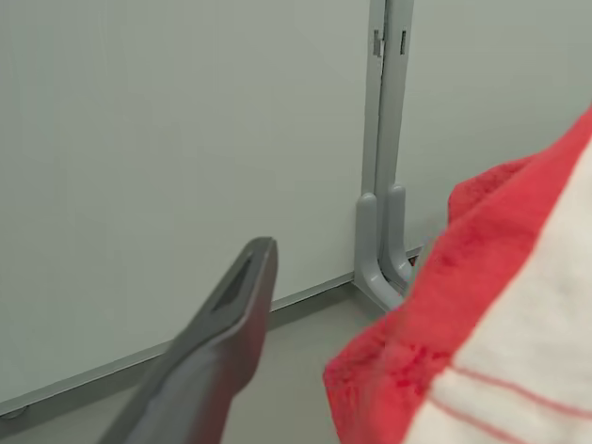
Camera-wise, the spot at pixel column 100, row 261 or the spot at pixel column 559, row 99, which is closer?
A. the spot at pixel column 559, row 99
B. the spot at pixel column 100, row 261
B. the spot at pixel column 100, row 261
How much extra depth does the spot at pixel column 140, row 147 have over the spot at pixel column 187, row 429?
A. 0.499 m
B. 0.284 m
A. 0.499 m
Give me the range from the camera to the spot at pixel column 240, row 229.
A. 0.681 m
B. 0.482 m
A. 0.681 m
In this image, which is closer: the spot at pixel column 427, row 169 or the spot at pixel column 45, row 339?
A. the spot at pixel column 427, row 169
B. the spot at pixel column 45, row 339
B. the spot at pixel column 45, row 339
